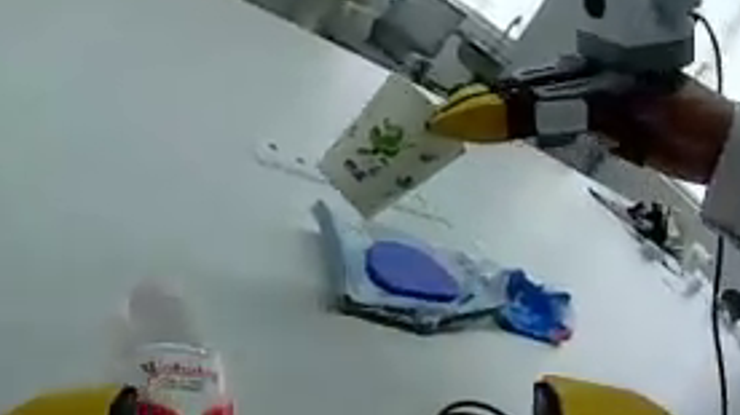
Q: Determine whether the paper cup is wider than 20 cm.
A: nope
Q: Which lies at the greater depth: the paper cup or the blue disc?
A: blue disc
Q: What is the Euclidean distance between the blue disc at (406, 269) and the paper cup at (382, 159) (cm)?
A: 19.0
